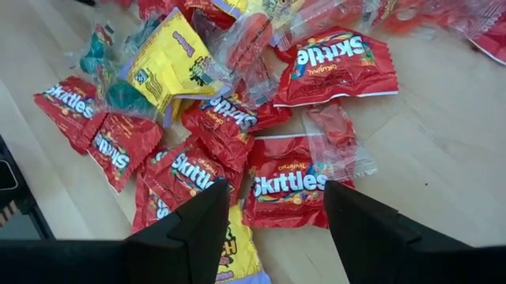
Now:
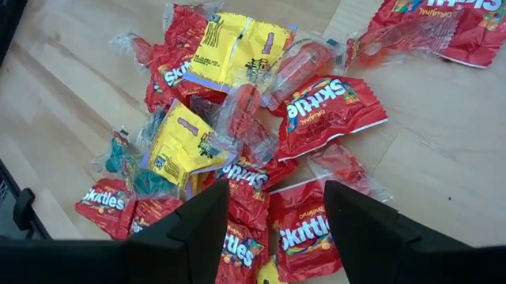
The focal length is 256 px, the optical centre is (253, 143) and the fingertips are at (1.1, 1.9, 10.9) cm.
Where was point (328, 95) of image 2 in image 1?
[345, 50]
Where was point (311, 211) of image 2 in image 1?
[291, 165]
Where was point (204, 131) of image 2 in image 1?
[200, 54]
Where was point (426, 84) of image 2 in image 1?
[446, 67]
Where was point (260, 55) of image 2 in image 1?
out of view
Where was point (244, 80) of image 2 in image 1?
[259, 9]
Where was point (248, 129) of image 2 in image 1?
[250, 64]
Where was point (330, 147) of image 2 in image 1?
[330, 106]
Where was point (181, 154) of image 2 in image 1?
[168, 73]
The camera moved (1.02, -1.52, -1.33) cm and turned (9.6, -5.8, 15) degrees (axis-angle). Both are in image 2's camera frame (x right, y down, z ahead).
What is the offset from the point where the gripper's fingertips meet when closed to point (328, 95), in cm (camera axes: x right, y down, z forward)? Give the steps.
Match in image 1: (345, 50)
Lens distortion: small
With the camera's turn undone = (345, 50) rotated by (-9.6, 5.8, -15) degrees = (348, 70)
Disparity in y = 70 - 95 = -25 px
Pixels from centre = 70 - 143 = -73 px
Depth = (focal length × move down - pixels from centre × move ahead) / disparity = (256 × (-1.52) - (-73) × (-1.33)) / (-25) = (-389.12 - 97.09) / (-25) = -486.21 / (-25) = 19.4 cm
Right of the camera = (x - centre x) × depth / focal length = (328 - 253) × 19.4 / 256 = 5.7 cm
Down from the camera = (y - centre y) × depth / focal length = (95 - 143) × 19.4 / 256 = -3.6 cm
Offset = (right, down, depth) - fingertips = (5.7, -3.6, 19.4) - (1.1, 1.9, 10.9) = (4.6, -5.5, 8.5) cm
Is that point where the fingertips would close? no
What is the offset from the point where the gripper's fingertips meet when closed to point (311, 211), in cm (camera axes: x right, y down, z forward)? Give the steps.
Match in image 1: (291, 165)
Lens distortion: small
With the camera's turn undone = (291, 165) rotated by (-9.6, 5.8, -15) degrees = (330, 195)
Disparity in x = 330 - 311 = 19 px
Pixels from centre = 330 - 253 = 77 px
Depth = (focal length × move right - pixels from centre × move ahead) / disparity = (256 × 1.02 - 77 × (-1.33)) / 19 = (261.12 - (-102.41)) / 19 = 363.53 / 19 = 19.1 cm
Right of the camera = (x - centre x) × depth / focal length = (311 - 253) × 19.1 / 256 = 4.3 cm
Down from the camera = (y - centre y) × depth / focal length = (211 - 143) × 19.1 / 256 = 5.1 cm
Offset = (right, down, depth) - fingertips = (4.3, 5.1, 19.1) - (1.1, 1.9, 10.9) = (3.2, 3.2, 8.2) cm
Is that point where the fingertips would close? no
